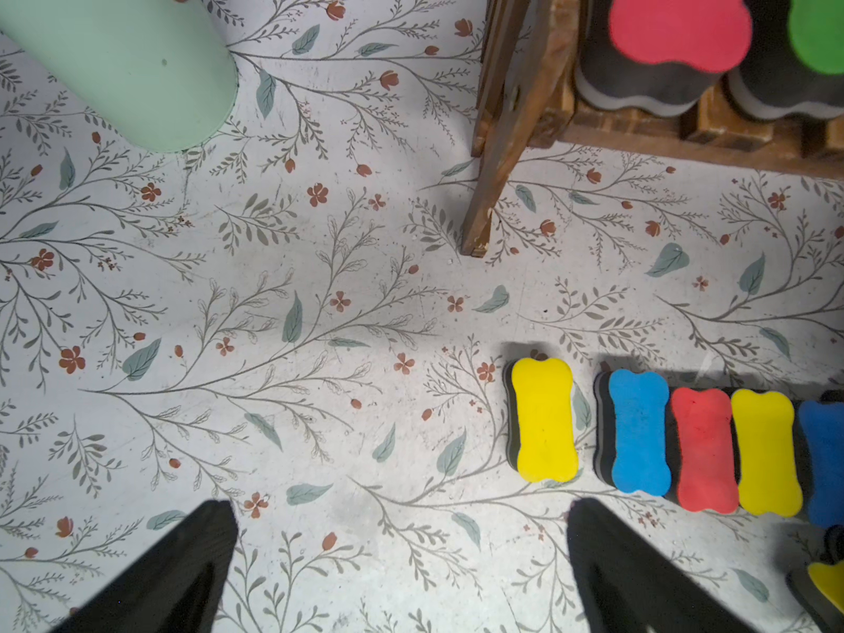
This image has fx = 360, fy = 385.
<question>What about the red eraser seen at (x=696, y=34), within 90 millimeters of the jaw tips?</question>
<answer>No</answer>
